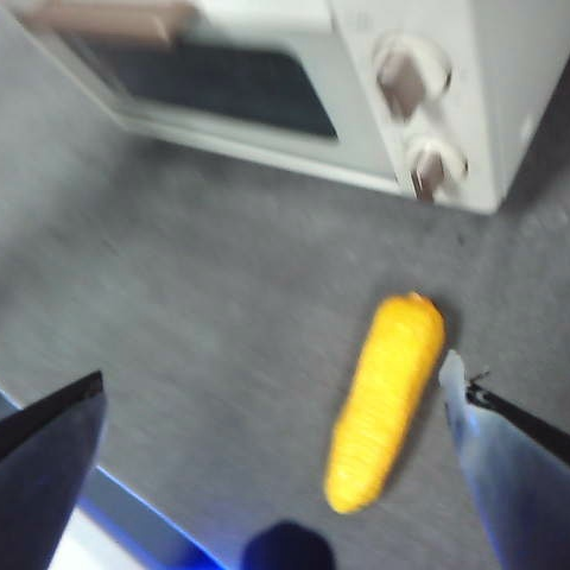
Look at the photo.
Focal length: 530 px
How long is the corn located at [406, 335]?
[1] 25 centimeters
[2] 8 centimeters
[3] 14 centimeters
[3]
